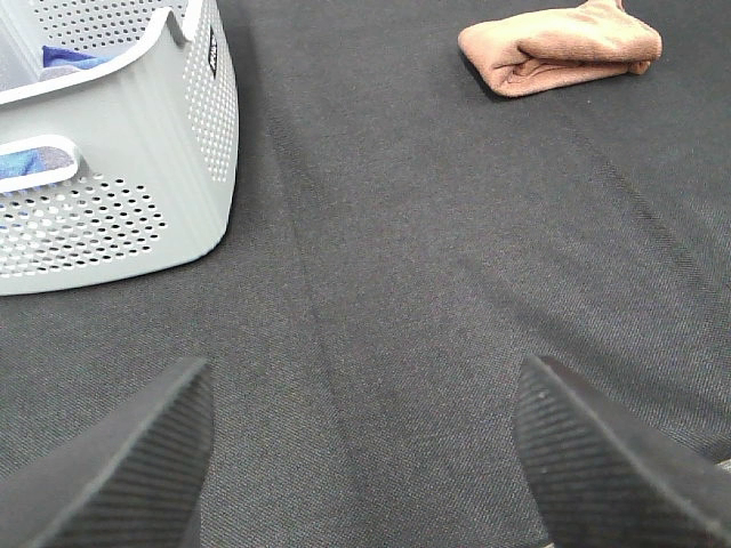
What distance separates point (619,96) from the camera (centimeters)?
approximately 54.1 centimeters
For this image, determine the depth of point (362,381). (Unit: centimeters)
approximately 37.5 centimeters
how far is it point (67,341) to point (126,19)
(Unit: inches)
approximately 14.6 inches
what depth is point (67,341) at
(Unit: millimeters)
approximately 420 millimeters
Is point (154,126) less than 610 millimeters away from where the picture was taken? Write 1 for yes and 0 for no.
1
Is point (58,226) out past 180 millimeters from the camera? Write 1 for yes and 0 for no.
1
